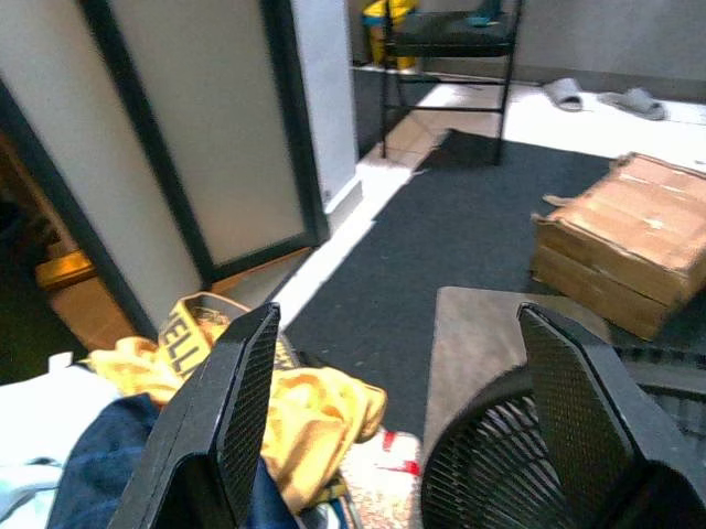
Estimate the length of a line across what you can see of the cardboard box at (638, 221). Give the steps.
Real span ≈ 37.1 cm
Edges: (589, 307), (671, 165)
Span in the image = sqrt((671 - 589)^2 + (307 - 165)^2) = 164 px
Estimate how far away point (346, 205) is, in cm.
127.0
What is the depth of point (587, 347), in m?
0.085
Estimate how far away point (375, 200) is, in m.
1.355
